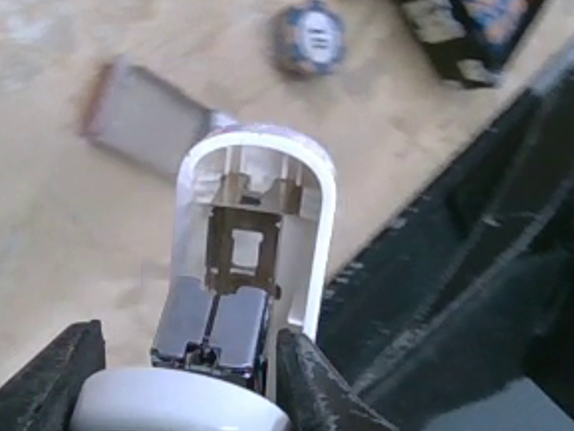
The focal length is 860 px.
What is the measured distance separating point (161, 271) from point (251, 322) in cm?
26.8

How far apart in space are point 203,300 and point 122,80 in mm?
262

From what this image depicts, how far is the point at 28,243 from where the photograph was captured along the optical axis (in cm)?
35.1

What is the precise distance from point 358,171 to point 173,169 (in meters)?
0.131

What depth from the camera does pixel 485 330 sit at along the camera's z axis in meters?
0.235

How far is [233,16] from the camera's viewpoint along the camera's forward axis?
0.429 meters

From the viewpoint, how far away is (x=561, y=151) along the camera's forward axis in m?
0.230

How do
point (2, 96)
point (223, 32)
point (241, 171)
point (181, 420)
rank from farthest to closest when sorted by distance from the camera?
point (223, 32), point (2, 96), point (241, 171), point (181, 420)

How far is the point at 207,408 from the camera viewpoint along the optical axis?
0.109 metres

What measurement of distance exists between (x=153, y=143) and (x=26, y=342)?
106 mm

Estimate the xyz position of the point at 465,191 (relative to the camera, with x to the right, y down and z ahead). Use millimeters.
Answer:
(111, -15, 544)

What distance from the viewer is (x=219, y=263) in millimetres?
151

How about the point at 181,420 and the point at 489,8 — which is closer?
the point at 181,420

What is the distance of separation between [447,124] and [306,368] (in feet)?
1.458

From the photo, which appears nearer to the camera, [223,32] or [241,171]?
[241,171]

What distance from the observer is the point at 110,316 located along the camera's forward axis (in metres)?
0.378

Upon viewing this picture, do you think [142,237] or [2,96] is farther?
[142,237]

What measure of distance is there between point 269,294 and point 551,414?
0.506m

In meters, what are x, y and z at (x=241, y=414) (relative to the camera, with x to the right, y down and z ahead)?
(-0.006, 0.026, 0.110)

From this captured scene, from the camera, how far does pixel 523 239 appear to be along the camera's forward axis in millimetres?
229

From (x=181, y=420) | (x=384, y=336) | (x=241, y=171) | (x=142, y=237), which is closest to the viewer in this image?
(x=181, y=420)

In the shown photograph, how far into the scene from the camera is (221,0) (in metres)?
0.424

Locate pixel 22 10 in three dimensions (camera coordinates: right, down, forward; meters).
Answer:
(-0.112, -0.086, 0.351)
